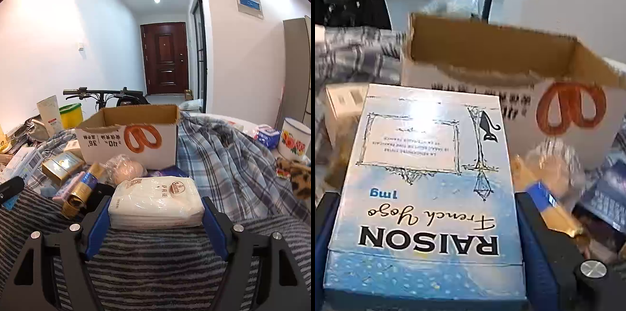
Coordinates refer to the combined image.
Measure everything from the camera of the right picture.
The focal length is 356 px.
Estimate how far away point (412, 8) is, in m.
3.101
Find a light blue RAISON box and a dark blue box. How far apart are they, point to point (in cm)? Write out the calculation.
Light blue RAISON box: at (428, 192), depth ≈ 10.6 cm
Dark blue box: at (618, 189), depth ≈ 25.9 cm
Difference across the image ≈ 16.4 cm
Depth difference = 25.9 - 10.6 = 15.3 cm
Total distance = √(difference across the image² + depth difference²) = √(16.4² + 15.3²) = 22.4 cm
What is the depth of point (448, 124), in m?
0.130
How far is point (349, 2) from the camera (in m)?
1.147
